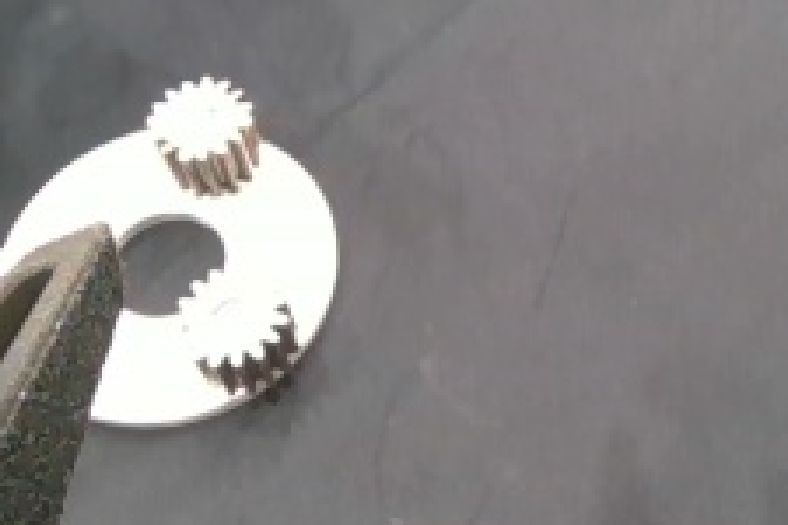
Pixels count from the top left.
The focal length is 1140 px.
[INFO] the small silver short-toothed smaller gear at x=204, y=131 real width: 39mm
